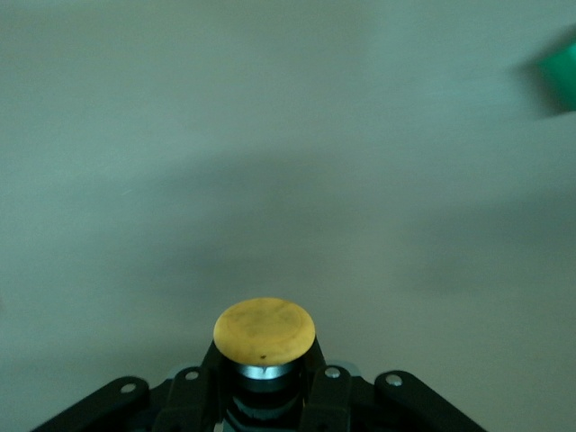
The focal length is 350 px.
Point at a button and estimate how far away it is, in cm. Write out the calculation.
Location: (265, 331)
Endpoints: (213, 331), (315, 331)
Size in pixels = 315 - 213 = 102 px
Real size ≈ 4.0 cm
Depth = focal length · real size / size in pixels = 350 · 4.0 / 102 = 13.7 cm
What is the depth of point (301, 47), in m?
0.290
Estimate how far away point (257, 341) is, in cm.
12.8
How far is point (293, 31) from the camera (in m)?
0.288
